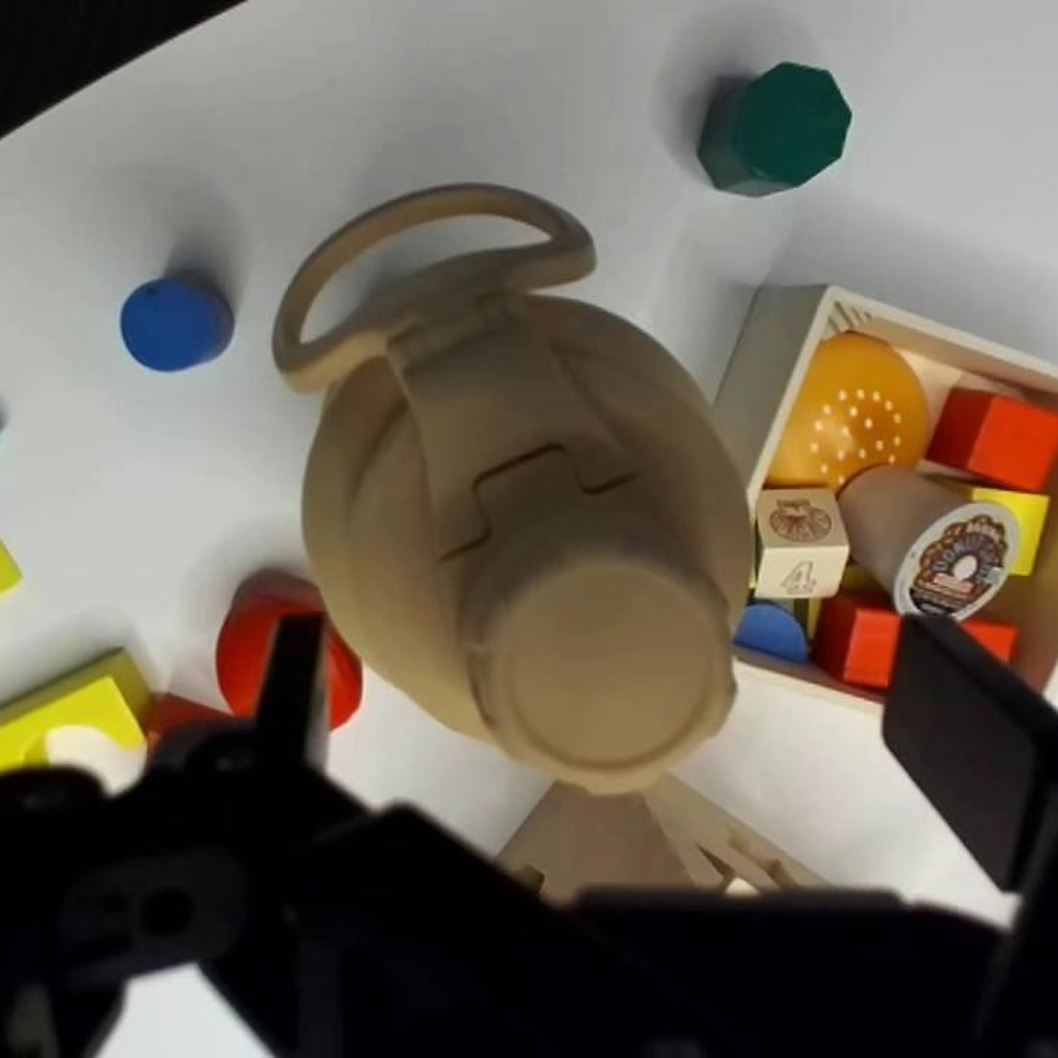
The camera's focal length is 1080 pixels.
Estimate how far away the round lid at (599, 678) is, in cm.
16.7
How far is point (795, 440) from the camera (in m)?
0.402
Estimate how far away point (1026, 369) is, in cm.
35.8
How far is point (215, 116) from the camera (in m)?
0.391
